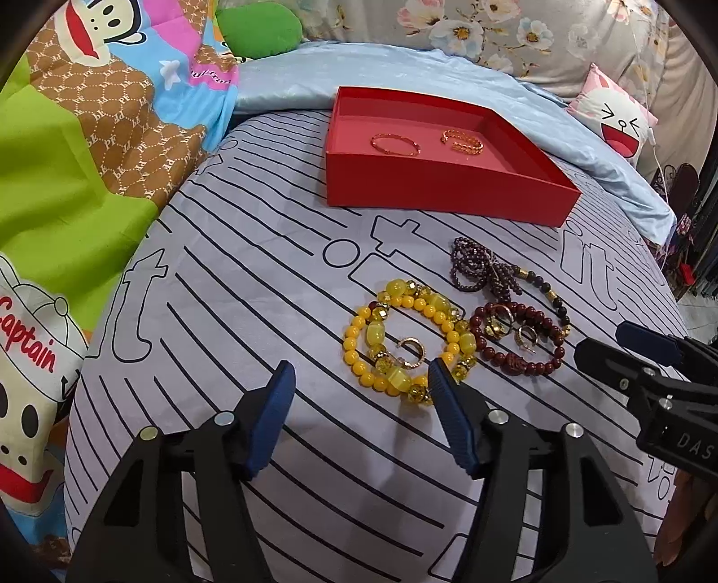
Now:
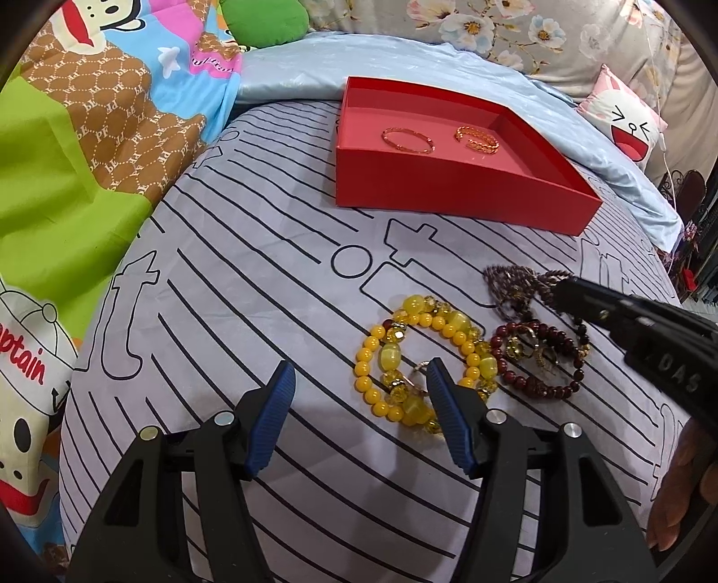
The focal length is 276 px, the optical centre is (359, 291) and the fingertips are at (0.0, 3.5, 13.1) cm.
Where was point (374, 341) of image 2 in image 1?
[361, 320]
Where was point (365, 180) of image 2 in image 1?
[354, 182]
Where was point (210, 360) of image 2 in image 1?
[214, 341]
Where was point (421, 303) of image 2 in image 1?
[402, 286]
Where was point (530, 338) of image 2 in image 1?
[508, 317]
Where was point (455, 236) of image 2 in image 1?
[437, 229]
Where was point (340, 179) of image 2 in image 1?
[331, 182]
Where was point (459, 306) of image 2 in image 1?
[439, 290]
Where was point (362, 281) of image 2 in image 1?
[350, 270]
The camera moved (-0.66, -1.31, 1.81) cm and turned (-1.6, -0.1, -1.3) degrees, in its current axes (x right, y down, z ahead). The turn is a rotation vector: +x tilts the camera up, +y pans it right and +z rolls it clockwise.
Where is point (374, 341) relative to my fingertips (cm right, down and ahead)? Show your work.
In image 1: (361, 320)
Lens distortion: small
Corrected for the turn = (361, 320) rotated by (1.6, 0.1, 1.3) degrees = (361, 312)
Parallax in y = 312 - 341 = -29 px
Pixels from centre = 312 - 291 = 21 px
Depth = (focal length * move down - pixels from centre * move ahead) / parallax = (276 * (-1.31) - 21 * 1.81) / (-29) = (-361.56 - 38.01) / (-29) = -399.57 / (-29) = 13.8 cm
Right of the camera = (x - centre x) * depth / focal length = (374 - 359) * 13.8 / 276 = 0.8 cm
Down from the camera = (y - centre y) * depth / focal length = (341 - 291) * 13.8 / 276 = 2.5 cm
Offset = (right, down, depth) - fingertips = (0.8, 2.5, 13.8) - (0.0, 3.5, 13.1) = (0.8, -1.0, 0.7) cm
Between the fingers? maybe
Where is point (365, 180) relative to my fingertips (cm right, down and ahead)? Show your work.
In image 1: (354, 182)
Lens distortion: small
Corrected for the turn = (354, 182) rotated by (1.6, 0.1, 1.3) degrees = (357, 173)
Parallax in x = 357 - 365 = -8 px, too small to triangulate
Depth: about 17.4 cm
Right of the camera: about 0.4 cm
Down from the camera: about -7.4 cm
Offset = (right, down, depth) - fingertips = (0.4, -7.4, 17.4) - (0.0, 3.5, 13.1) = (0.4, -10.9, 4.3) cm
Between the fingers? no
